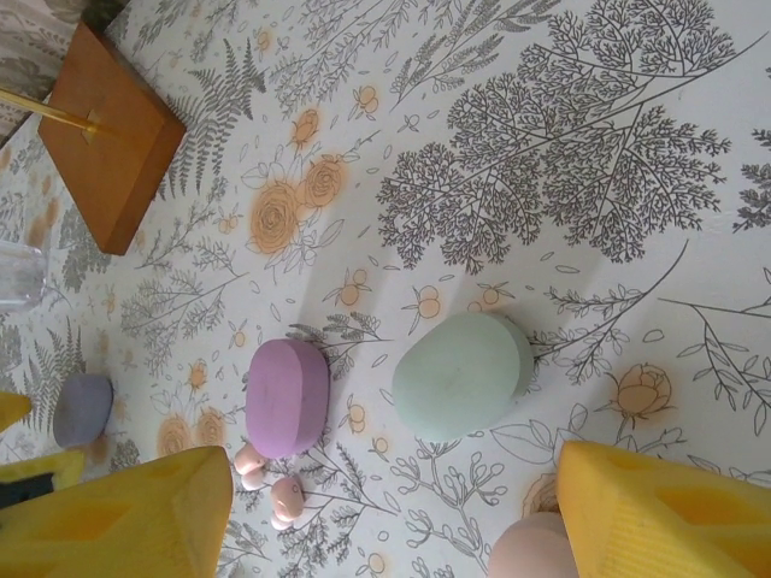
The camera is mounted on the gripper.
[request] Under 0.08 m from my fingertips to the lilac-pink case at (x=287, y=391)? (Y/N)
[reply] N
